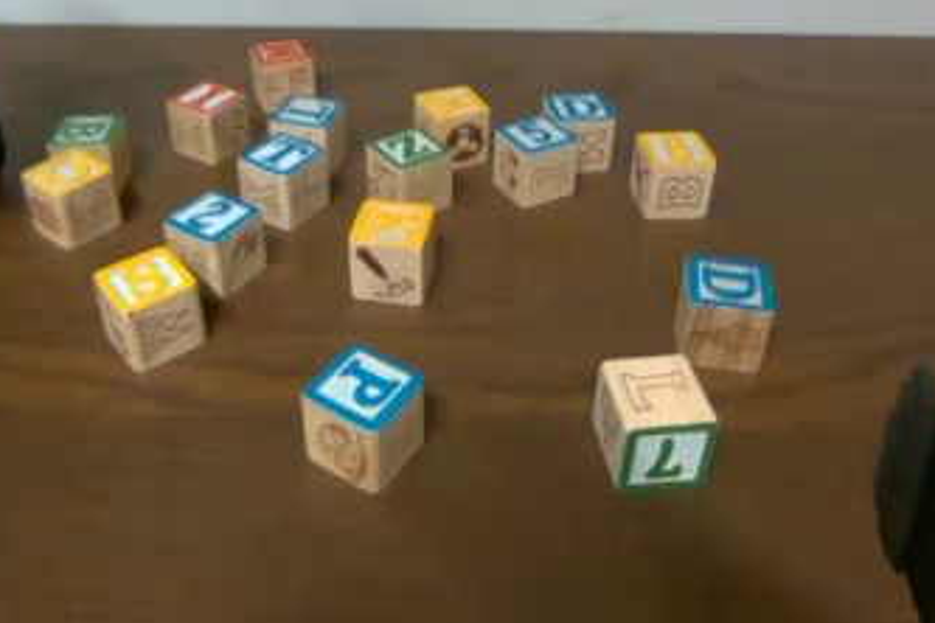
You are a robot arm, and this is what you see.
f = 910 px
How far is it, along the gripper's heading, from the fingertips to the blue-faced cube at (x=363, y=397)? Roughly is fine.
0.16 metres
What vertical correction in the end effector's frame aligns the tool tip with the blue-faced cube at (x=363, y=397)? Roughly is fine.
down: 0.11 metres
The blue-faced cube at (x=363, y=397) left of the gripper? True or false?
true
